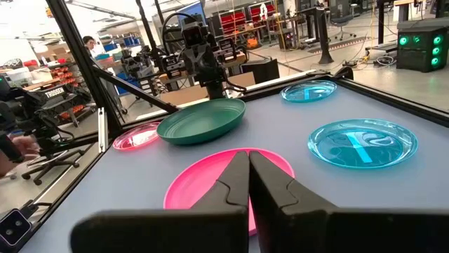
Input: What horizontal-and-vertical displacement aligns the gripper with the pink plate at 193,182? Measure in m. Positive means right and down.
Output: -0.064, 0.178
Input: How far should you strafe to line up with the small translucent blue plate at 362,143? Measure in m. Use signs: + is right.
Output: 0.225
Input: how far ahead of the gripper tips is the pink plate at 193,182 along its axis
Measure in m.
Output: 0.247
